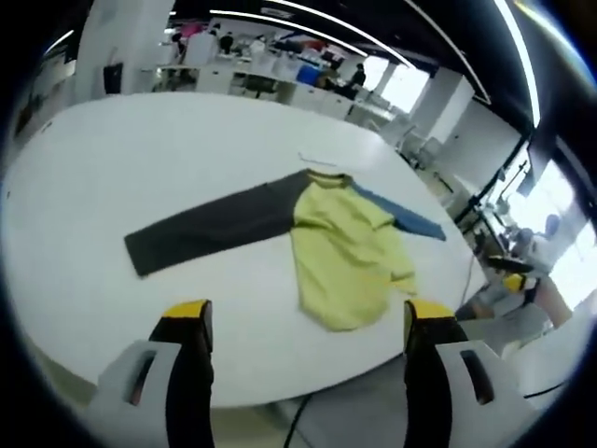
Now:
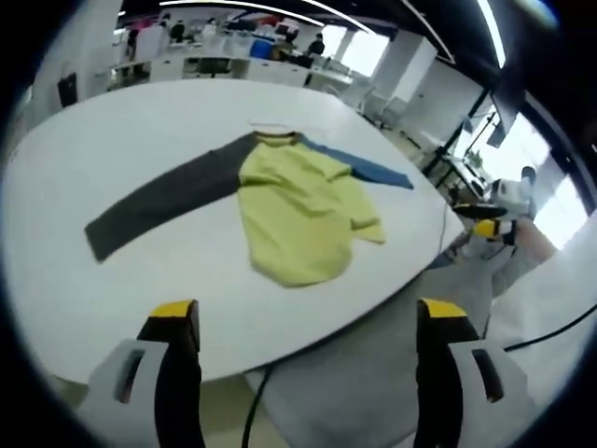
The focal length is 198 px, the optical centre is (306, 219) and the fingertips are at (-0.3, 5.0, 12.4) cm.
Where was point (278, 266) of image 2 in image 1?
[324, 311]
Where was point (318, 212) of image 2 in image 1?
[363, 262]
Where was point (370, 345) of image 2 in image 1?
[392, 386]
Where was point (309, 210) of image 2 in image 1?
[355, 259]
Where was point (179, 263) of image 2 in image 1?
[228, 295]
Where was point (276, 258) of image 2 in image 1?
[323, 302]
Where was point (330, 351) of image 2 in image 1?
[360, 390]
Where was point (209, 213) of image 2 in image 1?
[260, 249]
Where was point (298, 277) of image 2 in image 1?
[340, 322]
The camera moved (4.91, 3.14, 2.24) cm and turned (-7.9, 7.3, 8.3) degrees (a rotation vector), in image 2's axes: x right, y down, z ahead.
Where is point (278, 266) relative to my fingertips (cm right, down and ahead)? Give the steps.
Match in image 1: (324, 311)
Lens distortion: too large to triangulate
Depth ≈ 28.6 cm
Right of the camera ≈ -4.2 cm
Down from the camera ≈ 7.1 cm
Offset = (right, down, depth) − fingertips = (-4.2, 7.1, 28.6) − (-0.3, 5.0, 12.4) = (-3.9, 2.1, 16.2) cm
Is that point where the fingertips would close? no
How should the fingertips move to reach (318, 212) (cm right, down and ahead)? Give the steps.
Match in image 1: (363, 262)
Lens distortion: too large to triangulate
Depth ≈ 37.5 cm
Right of the camera = (x − centre x) × depth / focal length = (318 − 306) × 37.5 / 198 = 2.3 cm
Down from the camera = (y − centre y) × depth / focal length = (212 − 219) × 37.5 / 198 = -1.3 cm
Offset = (right, down, depth) − fingertips = (2.3, -1.3, 37.5) − (-0.3, 5.0, 12.4) = (2.6, -6.3, 25.1) cm
Is that point where the fingertips would close? no
